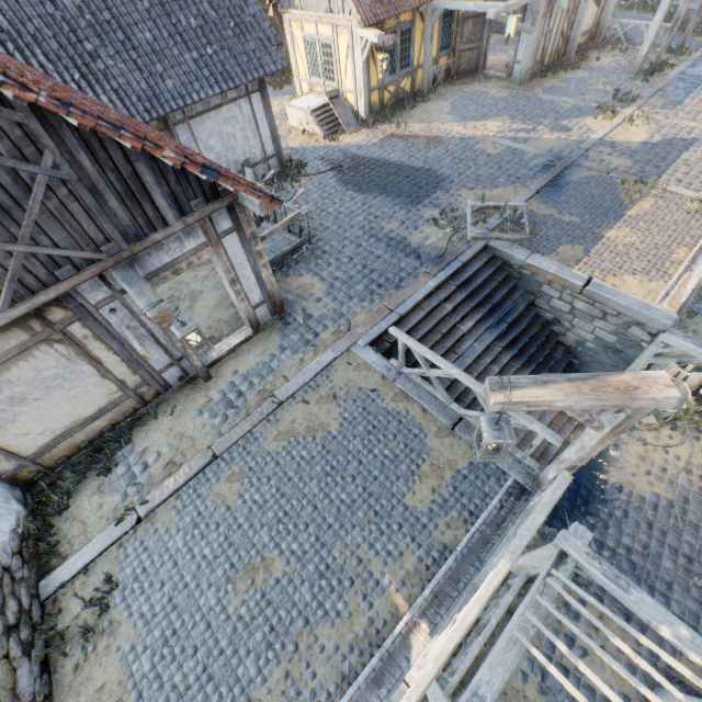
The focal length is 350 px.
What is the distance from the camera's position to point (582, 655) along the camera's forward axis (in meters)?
6.59

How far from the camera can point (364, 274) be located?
8609 millimetres

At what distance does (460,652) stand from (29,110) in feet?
33.5

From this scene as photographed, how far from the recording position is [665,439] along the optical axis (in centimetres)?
877

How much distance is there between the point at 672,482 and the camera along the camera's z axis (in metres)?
8.18

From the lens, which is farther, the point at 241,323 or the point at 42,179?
the point at 241,323

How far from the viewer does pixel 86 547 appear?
5.44m

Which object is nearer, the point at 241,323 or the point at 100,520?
the point at 100,520

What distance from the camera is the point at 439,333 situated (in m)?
7.98

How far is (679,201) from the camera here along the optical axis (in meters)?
9.12

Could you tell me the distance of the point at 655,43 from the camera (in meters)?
15.9

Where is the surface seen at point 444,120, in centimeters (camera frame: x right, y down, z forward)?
(356, -876, 1332)

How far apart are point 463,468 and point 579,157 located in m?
10.8

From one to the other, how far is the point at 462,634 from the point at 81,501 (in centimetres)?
617

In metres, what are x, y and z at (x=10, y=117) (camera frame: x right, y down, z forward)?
(-3.32, -2.27, 3.42)

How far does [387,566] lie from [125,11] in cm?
1218

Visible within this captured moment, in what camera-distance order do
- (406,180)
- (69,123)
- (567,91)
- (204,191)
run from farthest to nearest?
(567,91) → (406,180) → (204,191) → (69,123)

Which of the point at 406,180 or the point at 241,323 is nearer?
the point at 241,323

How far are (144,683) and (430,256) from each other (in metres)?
9.14

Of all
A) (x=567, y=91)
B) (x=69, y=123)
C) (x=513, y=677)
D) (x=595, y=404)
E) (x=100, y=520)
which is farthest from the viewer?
(x=567, y=91)

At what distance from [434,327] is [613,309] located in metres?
3.78

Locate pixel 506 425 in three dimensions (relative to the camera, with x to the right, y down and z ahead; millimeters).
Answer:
(1510, 720, 3414)

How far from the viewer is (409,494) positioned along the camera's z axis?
18.0ft
